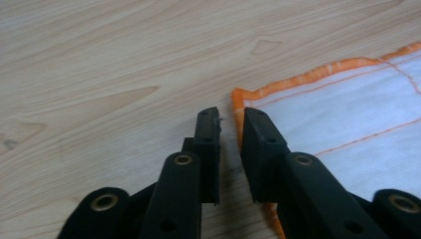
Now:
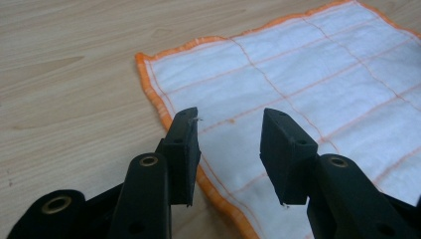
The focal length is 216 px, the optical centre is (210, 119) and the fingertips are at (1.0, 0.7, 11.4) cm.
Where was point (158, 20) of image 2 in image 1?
[261, 26]
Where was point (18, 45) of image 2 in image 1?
[84, 67]
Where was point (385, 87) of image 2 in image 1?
out of view
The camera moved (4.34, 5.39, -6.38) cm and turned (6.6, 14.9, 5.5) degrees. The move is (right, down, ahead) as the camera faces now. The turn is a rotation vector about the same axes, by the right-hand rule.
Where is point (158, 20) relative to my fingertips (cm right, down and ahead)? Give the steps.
Same point in image 1: (261, 26)
Lens distortion: small
Without the rotation = (261, 26) rotated by (-6.6, -14.9, -5.5) degrees = (196, 54)
Disparity in x = 196 − 158 = 38 px
Pixels from centre = 196 − 210 = -14 px
Depth = (focal length × move right − pixels from centre × move ahead) ÷ disparity = (216 × 4.34 − (-14) × (-6.38)) ÷ 38 = (937.44 − 89.32) ÷ 38 = 848.12 ÷ 38 = 22.3 cm
Right of the camera = (x − centre x) × depth ÷ focal length = (158 − 210) × 22.3 ÷ 216 = -5.4 cm
Down from the camera = (y − centre y) × depth ÷ focal length = (20 − 119) × 22.3 ÷ 216 = -10.2 cm
Offset = (right, down, depth) − fingertips = (-5.4, -10.2, 22.3) − (1.0, 0.7, 11.4) = (-6.4, -10.9, 10.9) cm
Would closing now pinch that exact spot? no
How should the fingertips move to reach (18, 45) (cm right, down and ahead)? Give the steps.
Same point in image 1: (84, 67)
Lens distortion: small
Without the rotation = (84, 67) rotated by (-6.6, -14.9, -5.5) degrees = (-8, 102)
Disparity in y = 102 − 45 = 57 px
Pixels from centre = 102 − 119 = -17 px
Depth = (focal length × move down − pixels from centre × move ahead) ÷ disparity = (216 × 5.39 − (-17) × (-6.38)) ÷ 57 = (1164.24 − 108.46) ÷ 57 = 1055.78 ÷ 57 = 18.5 cm
Right of the camera ≈ -16.6 cm
Down from the camera ≈ -6.4 cm
Offset = (right, down, depth) − fingertips = (-16.6, -6.4, 18.5) − (1.0, 0.7, 11.4) = (-17.6, -7.1, 7.1) cm
Would closing now pinch that exact spot? no
